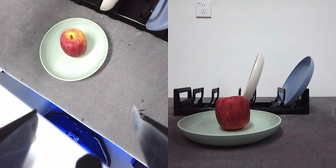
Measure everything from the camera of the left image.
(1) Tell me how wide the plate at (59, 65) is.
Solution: approximately 0.198 m
